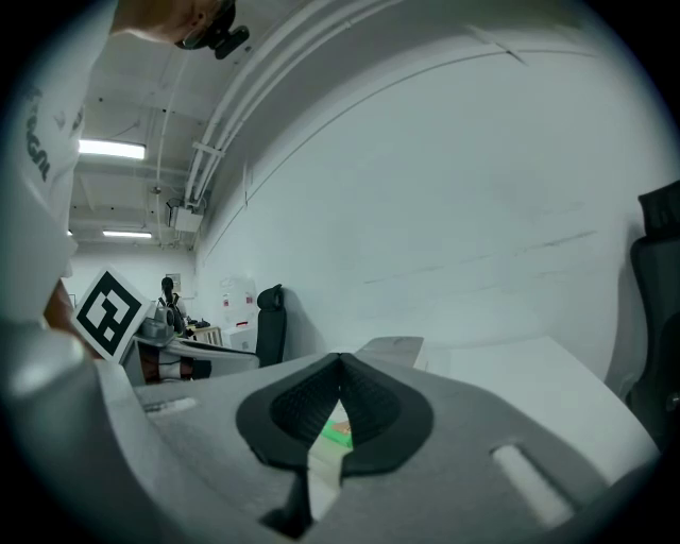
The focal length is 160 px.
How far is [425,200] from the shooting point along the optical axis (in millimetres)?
564

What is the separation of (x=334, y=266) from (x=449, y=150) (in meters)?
0.75

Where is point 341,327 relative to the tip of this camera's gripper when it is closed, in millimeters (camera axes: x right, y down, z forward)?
(9, 235, 696)

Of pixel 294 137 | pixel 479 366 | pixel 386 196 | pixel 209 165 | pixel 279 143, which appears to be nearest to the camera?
pixel 479 366

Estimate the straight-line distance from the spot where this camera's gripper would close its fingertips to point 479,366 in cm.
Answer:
59.5

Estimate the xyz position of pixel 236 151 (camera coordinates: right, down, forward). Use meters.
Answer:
(-1.734, -1.999, 2.007)

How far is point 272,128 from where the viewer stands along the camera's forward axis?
134.6cm

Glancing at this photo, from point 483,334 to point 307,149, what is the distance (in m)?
1.43

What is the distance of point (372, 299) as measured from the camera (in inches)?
27.67

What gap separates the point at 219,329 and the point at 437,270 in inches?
123.40

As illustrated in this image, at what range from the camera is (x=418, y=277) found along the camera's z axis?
1.928ft

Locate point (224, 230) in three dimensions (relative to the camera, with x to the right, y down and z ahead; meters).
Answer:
(-1.683, -0.608, 1.989)

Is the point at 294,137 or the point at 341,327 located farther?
the point at 294,137

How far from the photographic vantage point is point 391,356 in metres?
0.41

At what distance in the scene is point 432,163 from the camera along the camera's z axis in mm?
534

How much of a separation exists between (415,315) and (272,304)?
806mm

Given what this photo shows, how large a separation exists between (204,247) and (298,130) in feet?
11.22

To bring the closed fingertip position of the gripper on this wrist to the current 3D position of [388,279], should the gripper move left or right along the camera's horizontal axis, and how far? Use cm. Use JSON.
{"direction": "right", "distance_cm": 20.5}

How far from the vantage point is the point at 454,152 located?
47.9 centimetres

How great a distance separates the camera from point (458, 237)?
0.50 meters

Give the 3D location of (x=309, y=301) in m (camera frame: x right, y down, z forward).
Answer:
(-0.187, 0.174, 0.936)

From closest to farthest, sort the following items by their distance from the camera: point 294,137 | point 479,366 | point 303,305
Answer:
point 479,366
point 303,305
point 294,137

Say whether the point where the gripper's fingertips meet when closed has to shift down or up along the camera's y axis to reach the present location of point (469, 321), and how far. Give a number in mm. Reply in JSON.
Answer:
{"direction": "down", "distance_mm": 123}

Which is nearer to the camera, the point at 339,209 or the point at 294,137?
the point at 339,209

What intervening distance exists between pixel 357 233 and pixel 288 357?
1008 mm

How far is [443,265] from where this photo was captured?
0.53m

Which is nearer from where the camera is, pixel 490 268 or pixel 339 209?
pixel 490 268
